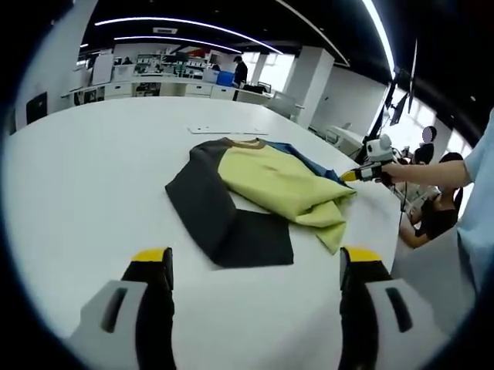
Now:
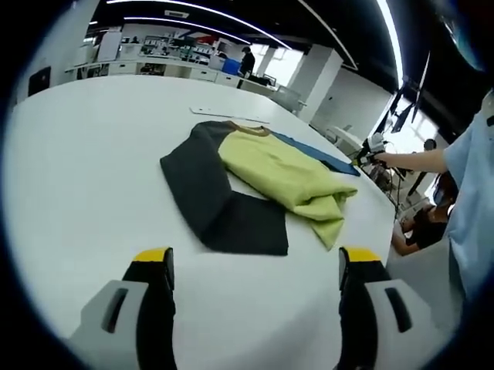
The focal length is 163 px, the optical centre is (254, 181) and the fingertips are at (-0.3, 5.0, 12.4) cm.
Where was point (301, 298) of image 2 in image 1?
[307, 303]
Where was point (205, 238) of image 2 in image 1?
[214, 256]
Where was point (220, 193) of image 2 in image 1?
[225, 212]
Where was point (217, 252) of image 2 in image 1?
[225, 268]
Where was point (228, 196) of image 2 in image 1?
[232, 214]
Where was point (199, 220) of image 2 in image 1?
[207, 239]
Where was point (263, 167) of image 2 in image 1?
[262, 181]
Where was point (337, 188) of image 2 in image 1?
[337, 193]
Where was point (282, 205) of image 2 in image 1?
[284, 217]
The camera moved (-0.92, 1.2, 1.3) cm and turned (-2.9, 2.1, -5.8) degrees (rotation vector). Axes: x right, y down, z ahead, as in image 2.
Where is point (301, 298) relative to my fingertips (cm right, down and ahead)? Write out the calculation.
In image 1: (307, 303)
Lens distortion: large, but it mostly cancels out here
Corrected for the turn = (307, 303) rotated by (2.9, -2.1, 5.8) degrees = (287, 294)
Parallax in x = 287 - 301 = -14 px
Pixels from centre = 287 - 254 = 33 px
Depth = (focal length * move right - pixels from centre * move ahead) / parallax = (163 * (-0.92) - 33 * 1.3) / (-14) = (-149.96 - 42.9) / (-14) = -192.86 / (-14) = 13.8 cm
Right of the camera ~ 5.1 cm
Down from the camera ~ 12.8 cm
Offset = (right, down, depth) - fingertips = (5.1, 12.8, 13.8) - (-0.3, 5.0, 12.4) = (5.4, 7.8, 1.4) cm
If I closed now, would that point be between the fingertips? no
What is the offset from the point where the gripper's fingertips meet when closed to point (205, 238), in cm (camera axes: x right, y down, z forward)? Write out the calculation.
In image 1: (214, 256)
Lens distortion: small
Corrected for the turn = (214, 256) rotated by (2.9, -2.1, 5.8) degrees = (202, 242)
Parallax in y = 242 - 238 = 4 px, too small to triangulate
Depth by eye ~ 15.2 cm
Right of the camera ~ -5.0 cm
Down from the camera ~ 5.8 cm
Offset = (right, down, depth) - fingertips = (-5.0, 5.8, 15.2) - (-0.3, 5.0, 12.4) = (-4.7, 0.8, 2.8) cm
If I closed now, would that point be between the fingertips? no
